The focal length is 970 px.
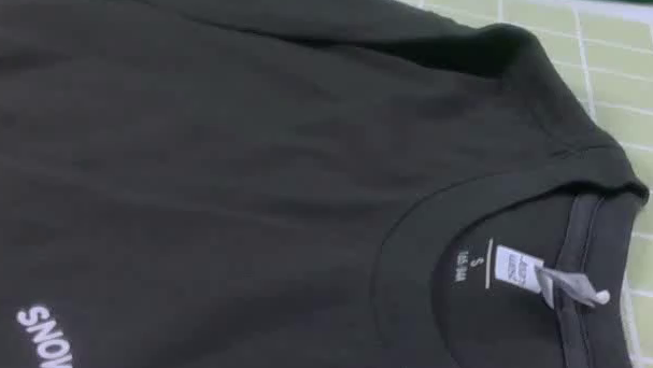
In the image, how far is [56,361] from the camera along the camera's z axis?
316 millimetres

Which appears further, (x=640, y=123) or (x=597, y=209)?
(x=640, y=123)

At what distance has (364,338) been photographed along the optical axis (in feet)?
1.12

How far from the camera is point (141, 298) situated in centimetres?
34.4

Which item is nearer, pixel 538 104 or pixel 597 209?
pixel 597 209

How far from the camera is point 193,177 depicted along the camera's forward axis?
0.41 meters

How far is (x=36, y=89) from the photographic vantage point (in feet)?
1.45

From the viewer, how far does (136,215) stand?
38.1cm

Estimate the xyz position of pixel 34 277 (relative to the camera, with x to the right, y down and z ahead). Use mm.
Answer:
(-97, 32, 347)

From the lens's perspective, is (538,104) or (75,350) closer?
(75,350)

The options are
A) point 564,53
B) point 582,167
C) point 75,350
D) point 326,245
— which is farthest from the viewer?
point 564,53

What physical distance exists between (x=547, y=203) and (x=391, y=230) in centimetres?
7.8

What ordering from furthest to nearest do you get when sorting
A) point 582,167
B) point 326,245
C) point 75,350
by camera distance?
point 582,167 > point 326,245 > point 75,350

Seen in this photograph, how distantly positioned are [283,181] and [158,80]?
90 millimetres

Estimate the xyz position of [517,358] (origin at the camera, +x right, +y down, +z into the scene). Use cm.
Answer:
(6.8, 6.3, 34.4)

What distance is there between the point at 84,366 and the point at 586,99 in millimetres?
314

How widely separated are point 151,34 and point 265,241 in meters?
0.16

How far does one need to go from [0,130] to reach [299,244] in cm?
12.9

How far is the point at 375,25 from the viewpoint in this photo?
53.5 cm

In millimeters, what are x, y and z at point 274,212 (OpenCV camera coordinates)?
(-20, 11, 394)

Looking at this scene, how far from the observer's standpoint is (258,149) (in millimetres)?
430

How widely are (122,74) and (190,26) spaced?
0.206 ft

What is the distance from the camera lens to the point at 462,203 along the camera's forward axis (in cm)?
41.6
